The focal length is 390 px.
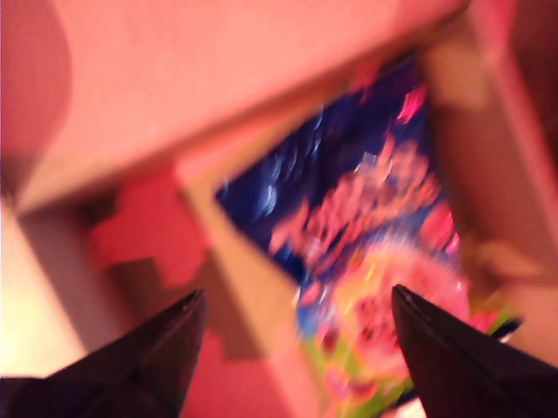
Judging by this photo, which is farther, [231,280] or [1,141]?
[231,280]

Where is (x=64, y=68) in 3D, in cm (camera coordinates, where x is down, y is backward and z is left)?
(-5.4, -14.7, 8.2)

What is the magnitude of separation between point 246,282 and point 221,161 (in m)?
0.07

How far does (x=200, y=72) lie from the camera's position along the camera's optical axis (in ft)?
0.50

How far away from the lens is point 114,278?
7.93 inches

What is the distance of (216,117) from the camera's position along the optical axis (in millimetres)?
153

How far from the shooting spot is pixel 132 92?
0.15m

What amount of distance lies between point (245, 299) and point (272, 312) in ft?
0.05

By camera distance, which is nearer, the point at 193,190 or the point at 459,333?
the point at 459,333

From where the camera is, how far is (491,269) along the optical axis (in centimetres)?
21.7

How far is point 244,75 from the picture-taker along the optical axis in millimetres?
155

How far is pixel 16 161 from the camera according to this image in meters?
0.14

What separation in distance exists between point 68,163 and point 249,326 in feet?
0.40

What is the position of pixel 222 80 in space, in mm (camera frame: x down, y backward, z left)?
(-52, -154, 24)

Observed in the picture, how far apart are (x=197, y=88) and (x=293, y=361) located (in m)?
0.15

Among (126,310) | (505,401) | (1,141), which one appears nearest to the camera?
(505,401)

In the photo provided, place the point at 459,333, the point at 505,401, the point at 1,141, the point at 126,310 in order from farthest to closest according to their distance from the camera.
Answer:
the point at 126,310 → the point at 1,141 → the point at 459,333 → the point at 505,401

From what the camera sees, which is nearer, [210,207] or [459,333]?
[459,333]

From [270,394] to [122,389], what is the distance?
15.1cm

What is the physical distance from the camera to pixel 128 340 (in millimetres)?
95

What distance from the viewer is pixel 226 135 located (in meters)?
0.19

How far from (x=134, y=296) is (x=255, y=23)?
143 millimetres

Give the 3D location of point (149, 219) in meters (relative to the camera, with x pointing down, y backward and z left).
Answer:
(0.003, -0.205, 0.070)
